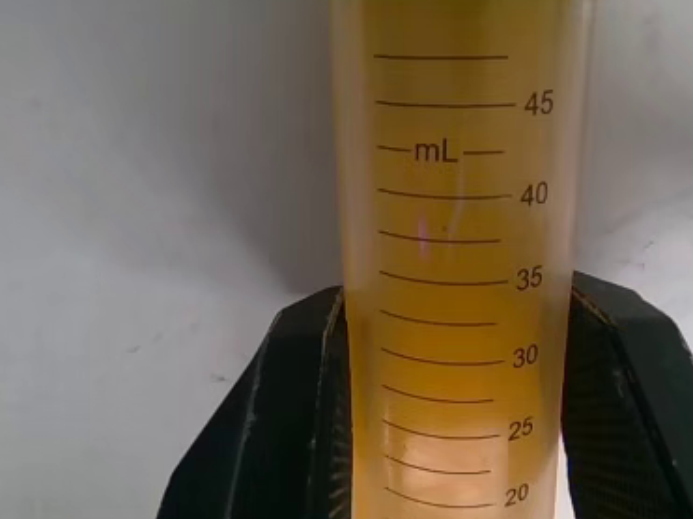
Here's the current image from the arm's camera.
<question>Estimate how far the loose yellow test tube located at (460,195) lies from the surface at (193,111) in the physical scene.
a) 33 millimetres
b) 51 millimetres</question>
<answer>b</answer>
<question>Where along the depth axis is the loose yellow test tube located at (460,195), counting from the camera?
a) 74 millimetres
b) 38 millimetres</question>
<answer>a</answer>
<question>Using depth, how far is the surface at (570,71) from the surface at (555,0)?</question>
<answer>7 millimetres.</answer>
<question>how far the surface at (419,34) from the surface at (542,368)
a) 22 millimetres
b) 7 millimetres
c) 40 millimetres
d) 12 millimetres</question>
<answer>c</answer>
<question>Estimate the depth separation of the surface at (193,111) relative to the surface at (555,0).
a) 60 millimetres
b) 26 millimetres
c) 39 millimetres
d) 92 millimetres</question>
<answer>c</answer>
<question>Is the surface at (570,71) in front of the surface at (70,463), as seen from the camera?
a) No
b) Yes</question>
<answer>b</answer>
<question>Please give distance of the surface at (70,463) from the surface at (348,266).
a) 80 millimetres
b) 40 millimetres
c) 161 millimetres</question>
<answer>a</answer>
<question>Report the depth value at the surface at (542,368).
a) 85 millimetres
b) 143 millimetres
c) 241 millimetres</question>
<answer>a</answer>
